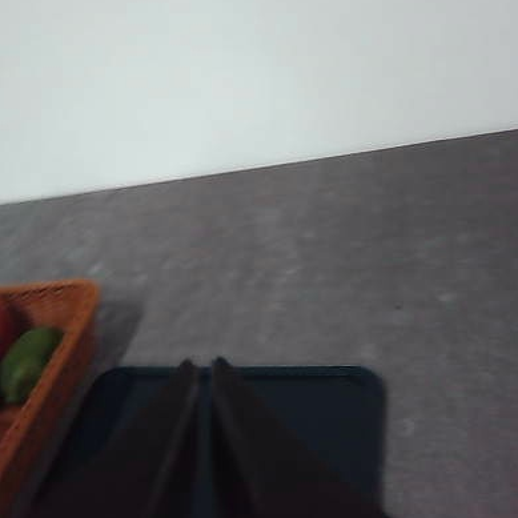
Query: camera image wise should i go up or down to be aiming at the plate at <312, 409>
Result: Down
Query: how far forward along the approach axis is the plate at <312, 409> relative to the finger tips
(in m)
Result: ~0.284 m
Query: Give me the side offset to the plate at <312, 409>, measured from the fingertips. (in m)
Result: Right 0.086 m
